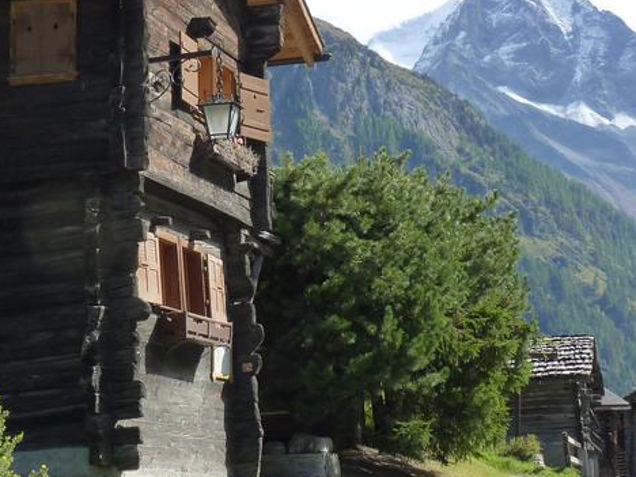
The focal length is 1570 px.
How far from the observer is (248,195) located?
27.2m

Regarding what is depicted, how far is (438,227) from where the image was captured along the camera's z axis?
31549 mm

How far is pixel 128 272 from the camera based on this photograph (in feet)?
71.7

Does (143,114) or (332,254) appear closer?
(143,114)

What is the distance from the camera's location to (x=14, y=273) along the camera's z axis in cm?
2236

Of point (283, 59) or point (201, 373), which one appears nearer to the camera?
point (201, 373)

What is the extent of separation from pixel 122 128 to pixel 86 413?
3969 millimetres

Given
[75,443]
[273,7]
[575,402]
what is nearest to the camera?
[75,443]

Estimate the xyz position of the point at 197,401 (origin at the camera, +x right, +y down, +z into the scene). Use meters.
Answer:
(-1.87, 2.53, 24.59)

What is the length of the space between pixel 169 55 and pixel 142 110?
1732 mm

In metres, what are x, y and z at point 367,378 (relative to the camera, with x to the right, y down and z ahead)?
(0.88, 2.49, 28.19)

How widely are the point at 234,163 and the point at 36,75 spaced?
4402 mm

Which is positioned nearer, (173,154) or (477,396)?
(173,154)

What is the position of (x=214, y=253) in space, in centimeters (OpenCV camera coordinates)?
(-170, 24, 2567)

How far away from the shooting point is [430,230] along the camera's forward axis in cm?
3168

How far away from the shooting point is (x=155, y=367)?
22958 mm

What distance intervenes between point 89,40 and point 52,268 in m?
3.29

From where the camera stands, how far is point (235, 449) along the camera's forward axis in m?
25.9

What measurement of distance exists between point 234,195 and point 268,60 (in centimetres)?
353

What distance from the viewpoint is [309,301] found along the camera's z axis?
2861 centimetres

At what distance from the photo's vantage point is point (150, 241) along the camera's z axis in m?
22.6

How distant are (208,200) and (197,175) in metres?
0.49

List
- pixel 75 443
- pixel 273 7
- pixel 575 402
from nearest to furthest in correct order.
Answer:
pixel 75 443 → pixel 273 7 → pixel 575 402
